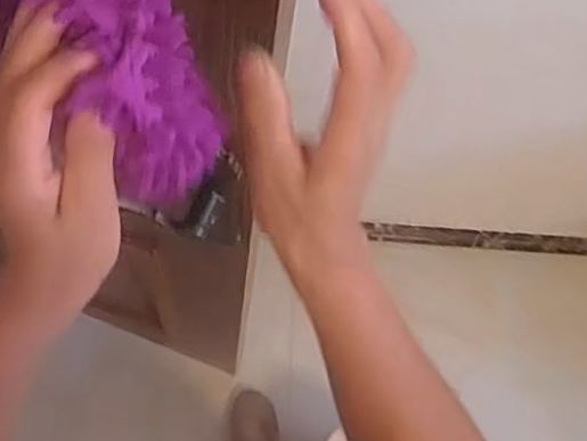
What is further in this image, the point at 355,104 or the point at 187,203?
the point at 187,203

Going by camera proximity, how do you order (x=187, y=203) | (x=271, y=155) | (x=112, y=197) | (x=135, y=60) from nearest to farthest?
(x=135, y=60) < (x=112, y=197) < (x=271, y=155) < (x=187, y=203)

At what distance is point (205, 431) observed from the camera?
1.46 metres

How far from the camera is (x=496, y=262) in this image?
1.66 metres

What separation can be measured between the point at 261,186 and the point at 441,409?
18.7 centimetres

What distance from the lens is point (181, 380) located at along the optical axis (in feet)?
4.78

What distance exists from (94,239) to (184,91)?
8.3 cm

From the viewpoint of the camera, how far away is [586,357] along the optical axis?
1678mm

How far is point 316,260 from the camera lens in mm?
404

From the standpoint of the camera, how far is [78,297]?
13.82 inches

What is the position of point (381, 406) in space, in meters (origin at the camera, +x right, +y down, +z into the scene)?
(0.049, 0.109, 0.443)

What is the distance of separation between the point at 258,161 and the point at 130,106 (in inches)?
3.43

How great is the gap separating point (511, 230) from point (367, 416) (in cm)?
119.6

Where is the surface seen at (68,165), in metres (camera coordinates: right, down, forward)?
(-0.101, -0.024, 0.305)

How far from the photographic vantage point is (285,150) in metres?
0.35

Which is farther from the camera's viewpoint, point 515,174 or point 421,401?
point 515,174

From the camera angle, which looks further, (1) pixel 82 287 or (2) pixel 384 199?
(2) pixel 384 199

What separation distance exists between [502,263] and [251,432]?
0.67m

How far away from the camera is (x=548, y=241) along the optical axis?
160.9cm

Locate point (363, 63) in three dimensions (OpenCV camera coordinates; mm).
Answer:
(32, -75, 336)

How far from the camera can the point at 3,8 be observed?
0.30m

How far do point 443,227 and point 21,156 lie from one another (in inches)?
52.32

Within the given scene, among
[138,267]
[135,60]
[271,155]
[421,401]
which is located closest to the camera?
[135,60]
